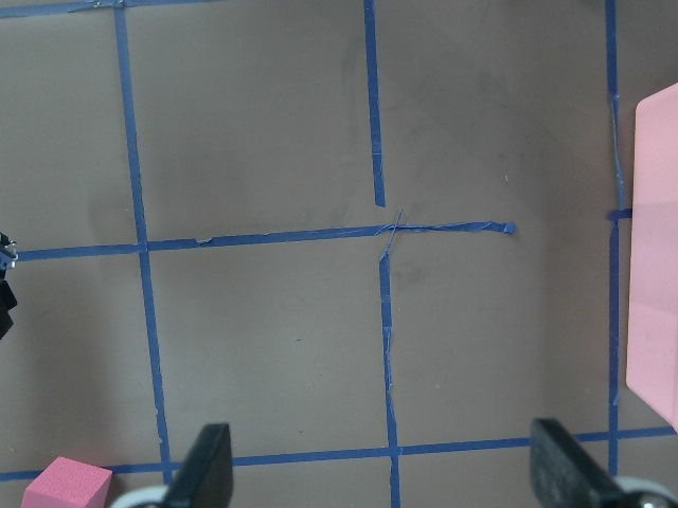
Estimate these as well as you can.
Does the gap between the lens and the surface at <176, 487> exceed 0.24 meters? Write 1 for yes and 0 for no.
0
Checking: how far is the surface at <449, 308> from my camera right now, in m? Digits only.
0.503
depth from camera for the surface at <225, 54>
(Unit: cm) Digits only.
47.3
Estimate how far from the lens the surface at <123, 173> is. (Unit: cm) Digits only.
48.6
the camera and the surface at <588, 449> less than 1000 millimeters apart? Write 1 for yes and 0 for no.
1
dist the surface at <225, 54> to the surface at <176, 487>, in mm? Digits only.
444
